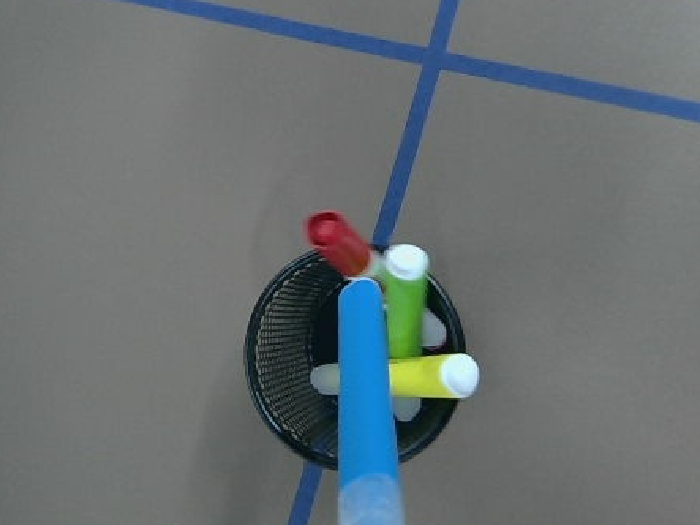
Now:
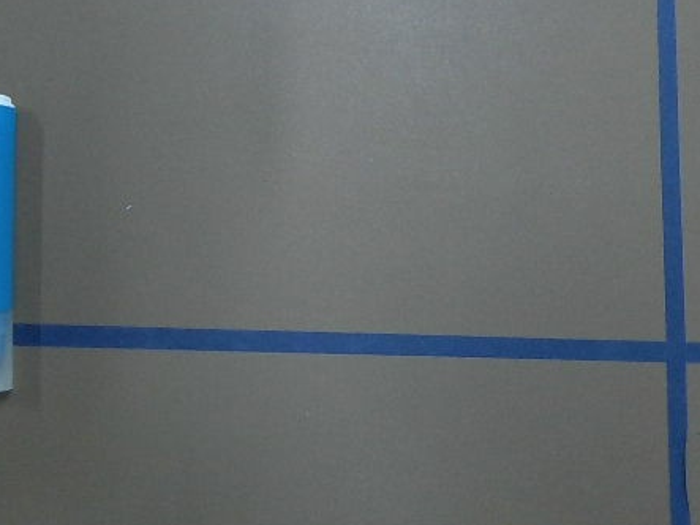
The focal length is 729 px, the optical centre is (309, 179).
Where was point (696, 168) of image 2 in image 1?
out of view
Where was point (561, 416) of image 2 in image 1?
out of view
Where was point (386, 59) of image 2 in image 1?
out of view
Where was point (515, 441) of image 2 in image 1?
out of view
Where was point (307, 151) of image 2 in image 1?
out of view
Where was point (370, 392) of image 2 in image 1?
out of view
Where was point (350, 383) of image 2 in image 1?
out of view
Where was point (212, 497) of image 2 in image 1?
out of view
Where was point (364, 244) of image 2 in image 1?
out of view
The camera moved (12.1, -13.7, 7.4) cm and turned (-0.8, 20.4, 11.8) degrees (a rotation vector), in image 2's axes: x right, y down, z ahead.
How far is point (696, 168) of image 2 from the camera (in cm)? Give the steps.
Match in image 1: out of view, so can't triangulate
Estimated depth: about 37.1 cm
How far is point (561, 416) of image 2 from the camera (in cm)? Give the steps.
Match in image 1: out of view, so can't triangulate
Estimated depth: about 34.7 cm
